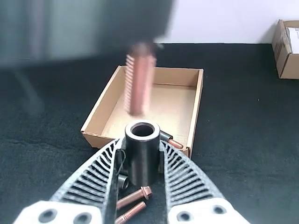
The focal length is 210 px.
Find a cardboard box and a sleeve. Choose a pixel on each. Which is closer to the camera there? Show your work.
Cardboard box: pixel (196, 105), depth ≈ 30.3 cm
Sleeve: pixel (141, 161), depth ≈ 11.8 cm
Comparison: 11.8 < 30.3
Closer to the camera: sleeve
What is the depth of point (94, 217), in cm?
7.3
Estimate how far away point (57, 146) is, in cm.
34.5
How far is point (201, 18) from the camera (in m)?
0.443
